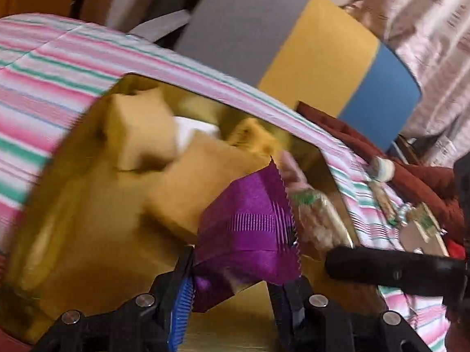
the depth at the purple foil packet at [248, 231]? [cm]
Roughly 9.3 cm.
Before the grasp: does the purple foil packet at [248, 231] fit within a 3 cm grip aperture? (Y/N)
N
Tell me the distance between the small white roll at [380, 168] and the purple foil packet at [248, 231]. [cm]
Somewhere around 52.5 cm.
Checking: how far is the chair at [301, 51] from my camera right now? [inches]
I'd say 34.6 in.
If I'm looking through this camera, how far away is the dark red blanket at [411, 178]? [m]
It's roughly 0.540 m from the lens.
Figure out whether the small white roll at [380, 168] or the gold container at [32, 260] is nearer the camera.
The gold container is closer to the camera.
